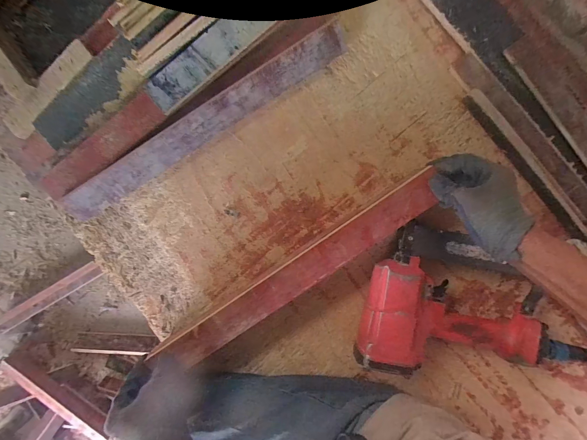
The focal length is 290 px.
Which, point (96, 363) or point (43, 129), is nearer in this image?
point (43, 129)

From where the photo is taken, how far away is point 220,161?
0.474m

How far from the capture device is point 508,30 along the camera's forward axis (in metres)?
0.418

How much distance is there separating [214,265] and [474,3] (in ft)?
1.863

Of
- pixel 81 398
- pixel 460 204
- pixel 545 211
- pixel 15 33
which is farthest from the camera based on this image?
pixel 81 398

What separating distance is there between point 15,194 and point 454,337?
5.538ft

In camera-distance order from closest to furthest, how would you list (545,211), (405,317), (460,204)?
(460,204) < (405,317) < (545,211)

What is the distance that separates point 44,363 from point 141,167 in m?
1.404

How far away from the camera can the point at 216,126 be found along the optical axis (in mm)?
454

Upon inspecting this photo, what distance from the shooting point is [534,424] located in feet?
1.533

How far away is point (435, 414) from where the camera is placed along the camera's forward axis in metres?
0.368

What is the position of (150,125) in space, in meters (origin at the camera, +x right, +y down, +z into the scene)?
(-0.221, -0.146, 0.439)

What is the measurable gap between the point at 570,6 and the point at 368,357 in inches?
23.39

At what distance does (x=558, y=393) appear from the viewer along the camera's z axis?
0.465 meters

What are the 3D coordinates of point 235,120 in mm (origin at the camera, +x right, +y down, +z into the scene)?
(-92, -160, 456)

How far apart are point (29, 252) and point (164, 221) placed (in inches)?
48.05

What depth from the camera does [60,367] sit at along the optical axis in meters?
1.248

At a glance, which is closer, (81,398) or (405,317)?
(405,317)

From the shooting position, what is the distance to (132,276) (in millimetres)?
507

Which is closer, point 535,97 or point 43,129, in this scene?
point 535,97

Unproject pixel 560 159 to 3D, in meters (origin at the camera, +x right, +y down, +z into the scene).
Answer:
(0.402, -0.092, 0.430)

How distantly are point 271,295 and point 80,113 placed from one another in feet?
1.432

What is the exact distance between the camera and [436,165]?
0.393 meters
